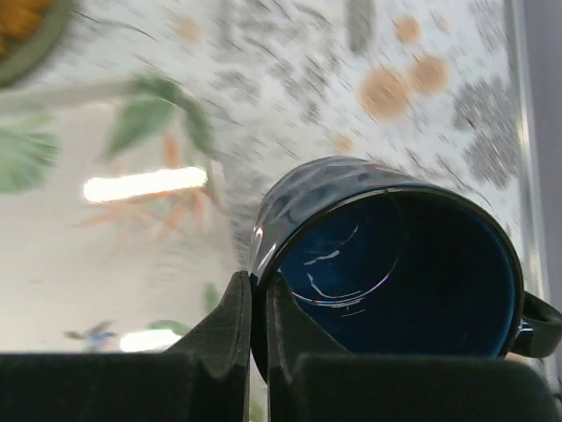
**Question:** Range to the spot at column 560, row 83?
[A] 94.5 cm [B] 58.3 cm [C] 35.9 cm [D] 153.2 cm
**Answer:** C

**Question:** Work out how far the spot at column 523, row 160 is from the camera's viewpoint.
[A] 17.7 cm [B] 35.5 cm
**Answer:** B

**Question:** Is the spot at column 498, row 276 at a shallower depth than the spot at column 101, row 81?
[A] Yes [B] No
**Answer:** A

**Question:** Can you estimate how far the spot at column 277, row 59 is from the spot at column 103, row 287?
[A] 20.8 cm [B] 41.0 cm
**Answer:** A

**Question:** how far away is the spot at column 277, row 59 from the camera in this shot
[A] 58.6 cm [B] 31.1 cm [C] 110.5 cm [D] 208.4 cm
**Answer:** B

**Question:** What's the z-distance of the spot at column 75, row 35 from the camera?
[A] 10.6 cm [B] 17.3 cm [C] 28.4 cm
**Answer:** C

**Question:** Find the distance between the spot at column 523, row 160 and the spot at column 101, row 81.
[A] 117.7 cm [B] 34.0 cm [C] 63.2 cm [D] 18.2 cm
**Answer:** B

